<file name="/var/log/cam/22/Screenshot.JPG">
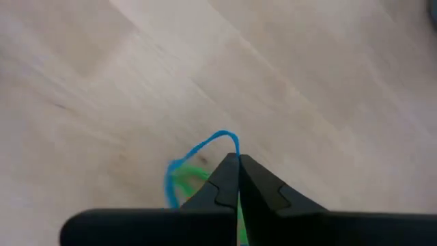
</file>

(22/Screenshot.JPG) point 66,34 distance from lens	14.0 cm
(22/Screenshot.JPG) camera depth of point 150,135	14.6 cm
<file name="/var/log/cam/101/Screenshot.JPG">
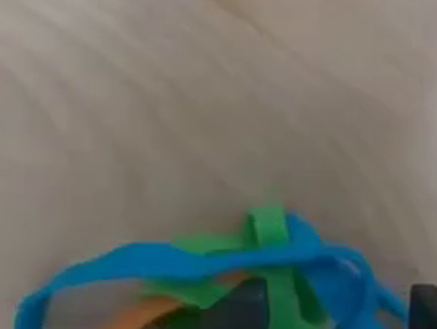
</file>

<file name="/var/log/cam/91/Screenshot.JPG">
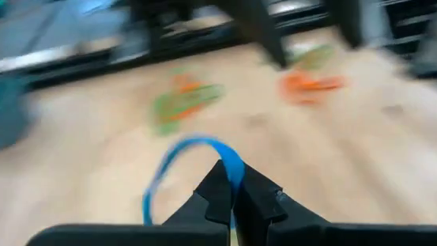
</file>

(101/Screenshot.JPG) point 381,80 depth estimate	12.0 cm
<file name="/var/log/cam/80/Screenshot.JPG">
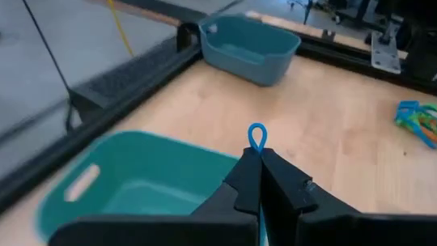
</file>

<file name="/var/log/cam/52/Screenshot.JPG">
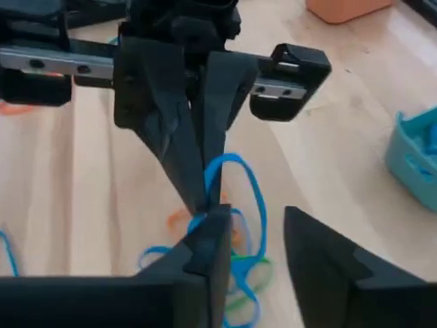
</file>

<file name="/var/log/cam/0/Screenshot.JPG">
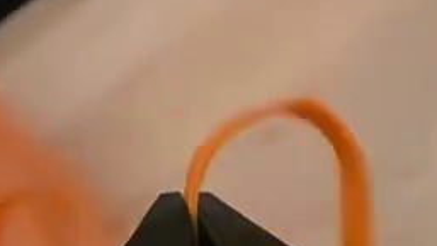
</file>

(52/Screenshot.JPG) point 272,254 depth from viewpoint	26.5 cm
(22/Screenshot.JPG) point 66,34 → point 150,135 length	8.4 cm
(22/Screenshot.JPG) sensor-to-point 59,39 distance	13.9 cm
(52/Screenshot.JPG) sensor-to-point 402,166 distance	27.2 cm
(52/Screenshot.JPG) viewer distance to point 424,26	42.6 cm
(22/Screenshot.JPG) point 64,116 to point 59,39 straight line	4.9 cm
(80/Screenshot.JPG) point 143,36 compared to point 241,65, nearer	Point 241,65
